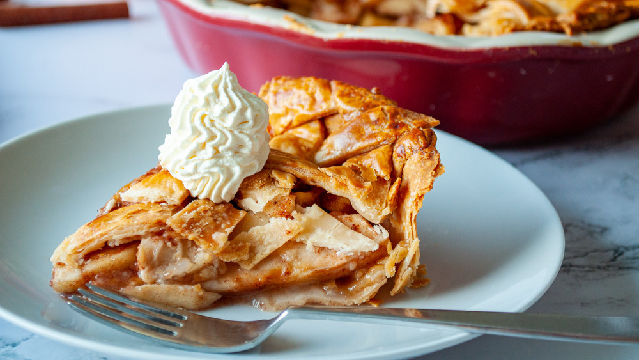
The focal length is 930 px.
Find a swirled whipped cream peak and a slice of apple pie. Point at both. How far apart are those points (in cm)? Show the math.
Swirled whipped cream peak: at (215, 135), depth ≈ 29.7 cm
Slice of apple pie: at (274, 211), depth ≈ 30.4 cm
Offset in the image plane ≈ 3.1 cm
Depth offset = 30.4 - 29.7 = 0.7 cm
Straight-line distance = sqrt(offset in the image plane^2 + depth offset^2) = sqrt(3.1^2 + 0.7^2) = 3.2 cm
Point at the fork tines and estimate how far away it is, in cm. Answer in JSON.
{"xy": [127, 313], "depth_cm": 27.8}
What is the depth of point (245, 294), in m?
0.304
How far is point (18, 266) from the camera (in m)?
0.303
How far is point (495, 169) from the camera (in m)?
0.376
